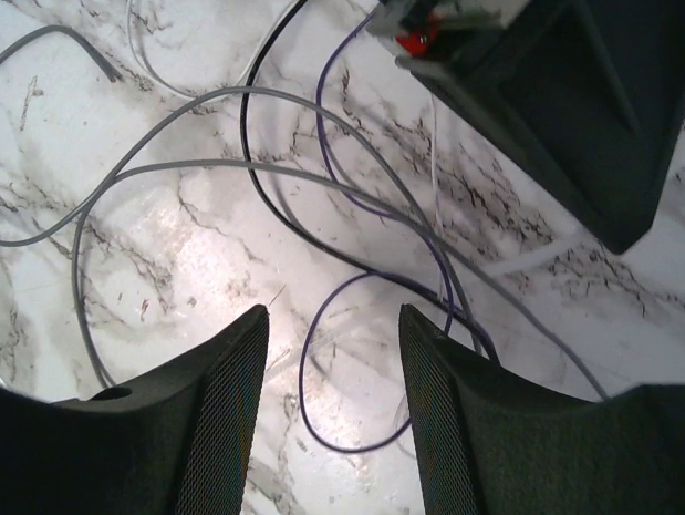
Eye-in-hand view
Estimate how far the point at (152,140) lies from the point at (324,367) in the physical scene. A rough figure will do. approx. 14 cm
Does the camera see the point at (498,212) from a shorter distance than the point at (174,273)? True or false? true
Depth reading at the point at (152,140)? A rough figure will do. approx. 21 cm
